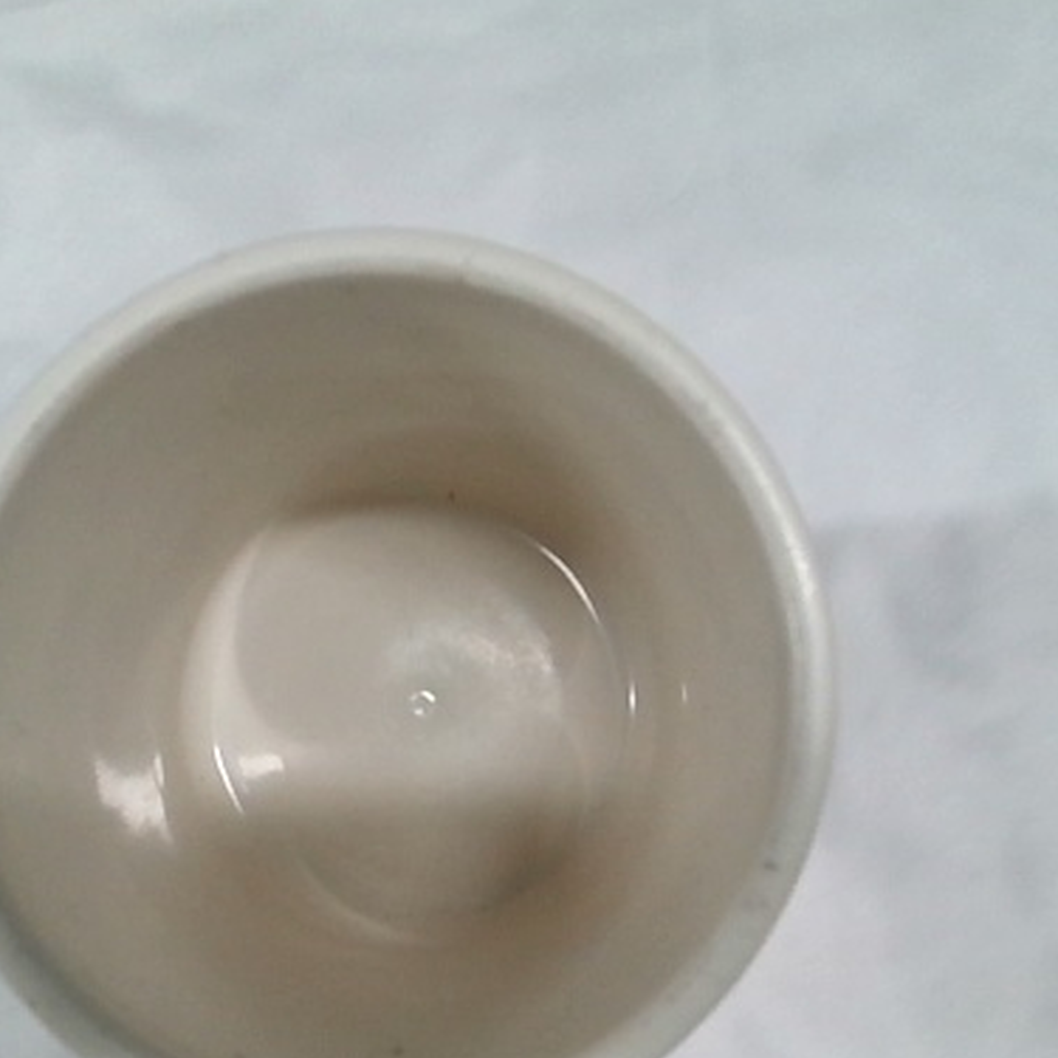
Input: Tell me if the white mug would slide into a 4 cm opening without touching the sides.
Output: No
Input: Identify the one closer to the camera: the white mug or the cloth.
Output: The white mug
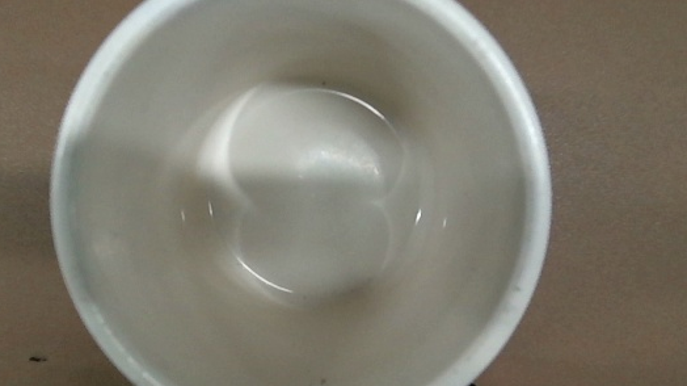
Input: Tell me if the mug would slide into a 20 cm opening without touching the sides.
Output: Yes
